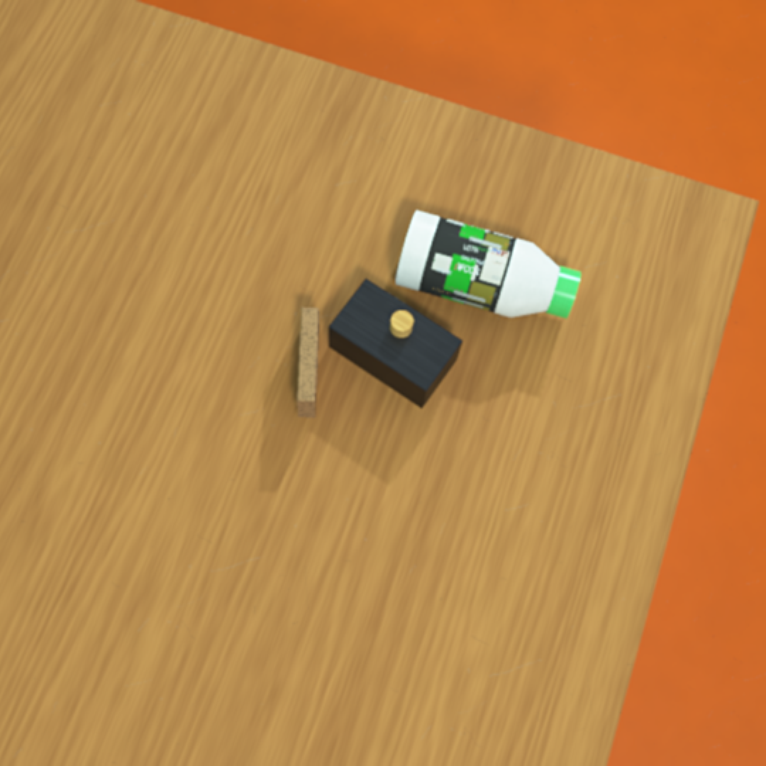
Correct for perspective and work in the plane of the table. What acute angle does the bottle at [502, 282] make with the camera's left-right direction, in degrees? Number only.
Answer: 17
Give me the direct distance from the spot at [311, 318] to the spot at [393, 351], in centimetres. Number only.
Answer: 5.3
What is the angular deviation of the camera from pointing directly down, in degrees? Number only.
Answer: 20
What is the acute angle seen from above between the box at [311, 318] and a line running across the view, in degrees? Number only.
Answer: 89
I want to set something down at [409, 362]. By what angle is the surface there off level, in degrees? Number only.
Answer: 0
